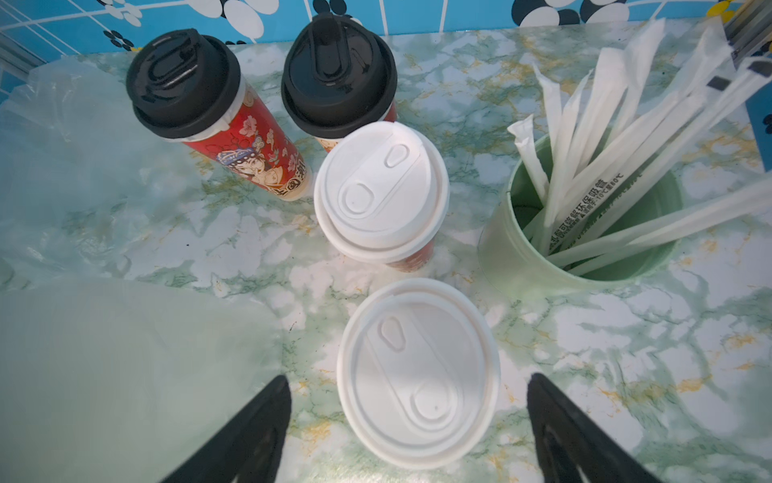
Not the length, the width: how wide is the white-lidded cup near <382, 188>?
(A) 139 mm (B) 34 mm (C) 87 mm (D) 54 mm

(C) 87 mm

